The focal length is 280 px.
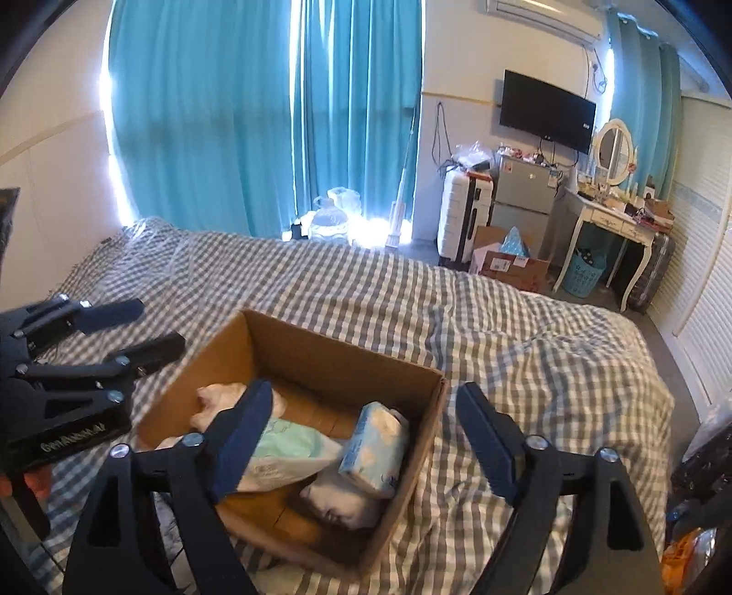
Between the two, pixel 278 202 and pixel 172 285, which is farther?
pixel 278 202

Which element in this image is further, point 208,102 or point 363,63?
point 363,63

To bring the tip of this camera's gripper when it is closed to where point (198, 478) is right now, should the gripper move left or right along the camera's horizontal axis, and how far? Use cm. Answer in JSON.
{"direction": "left", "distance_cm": 4.8}

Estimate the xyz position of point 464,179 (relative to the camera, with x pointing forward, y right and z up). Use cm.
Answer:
(141.2, 55.7, 71.7)

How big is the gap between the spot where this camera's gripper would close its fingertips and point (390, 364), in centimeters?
11.2

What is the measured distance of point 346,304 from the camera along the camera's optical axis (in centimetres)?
40.9

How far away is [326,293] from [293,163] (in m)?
1.852

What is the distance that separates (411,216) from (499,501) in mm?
2069

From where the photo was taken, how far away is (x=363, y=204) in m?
2.071

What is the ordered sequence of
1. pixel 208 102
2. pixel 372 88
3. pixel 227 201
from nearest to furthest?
1. pixel 208 102
2. pixel 227 201
3. pixel 372 88

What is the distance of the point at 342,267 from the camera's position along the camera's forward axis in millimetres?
470

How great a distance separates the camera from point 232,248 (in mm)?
541

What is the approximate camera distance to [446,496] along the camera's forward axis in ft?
0.746

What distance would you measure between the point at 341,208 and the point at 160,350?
1.610m

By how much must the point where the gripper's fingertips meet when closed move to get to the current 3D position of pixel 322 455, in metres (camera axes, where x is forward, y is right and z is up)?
(0.074, -0.036, -0.083)

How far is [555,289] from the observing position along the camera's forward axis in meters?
1.578

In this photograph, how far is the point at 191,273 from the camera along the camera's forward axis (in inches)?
18.81

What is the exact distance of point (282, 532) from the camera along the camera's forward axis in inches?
7.68

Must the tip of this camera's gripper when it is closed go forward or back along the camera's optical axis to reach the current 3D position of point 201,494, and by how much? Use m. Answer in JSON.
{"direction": "back", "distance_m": 0.078}

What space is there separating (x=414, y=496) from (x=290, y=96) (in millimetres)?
2235

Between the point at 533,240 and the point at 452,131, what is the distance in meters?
0.899

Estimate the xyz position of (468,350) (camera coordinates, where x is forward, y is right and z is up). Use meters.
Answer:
(0.340, 0.130, -0.055)

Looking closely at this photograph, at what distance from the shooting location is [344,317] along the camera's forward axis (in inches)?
15.53

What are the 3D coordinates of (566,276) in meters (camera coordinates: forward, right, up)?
(1.545, 1.347, 0.205)

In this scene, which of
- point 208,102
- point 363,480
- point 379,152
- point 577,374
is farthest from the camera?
point 379,152

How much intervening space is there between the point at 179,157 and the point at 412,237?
170.1 cm

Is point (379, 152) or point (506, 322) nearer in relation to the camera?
point (506, 322)
